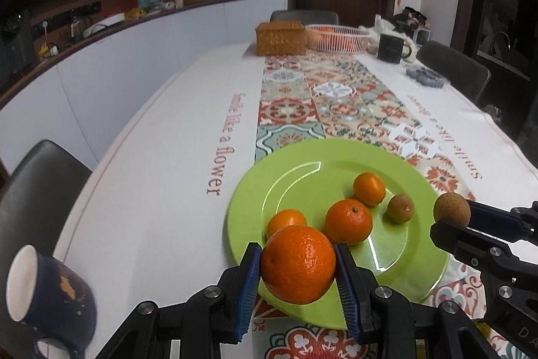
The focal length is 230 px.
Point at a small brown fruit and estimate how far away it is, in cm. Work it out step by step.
Pixel: (400, 208)
Endpoints: (389, 220), (411, 198)
Apparent span = √((411 - 389)² + (220 - 198)²) = 31 px
Real span ≈ 3.0 cm
Depth = focal length × real span / apparent span = 230 × 3.0 / 31 = 22.3 cm
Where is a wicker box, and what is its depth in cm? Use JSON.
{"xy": [279, 38], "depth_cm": 60.0}
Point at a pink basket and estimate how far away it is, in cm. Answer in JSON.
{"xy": [336, 37], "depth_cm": 62.4}
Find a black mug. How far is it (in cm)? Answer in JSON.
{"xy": [390, 47], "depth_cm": 61.3}
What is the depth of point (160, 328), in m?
0.059
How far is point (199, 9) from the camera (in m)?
1.192
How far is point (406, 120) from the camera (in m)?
0.373
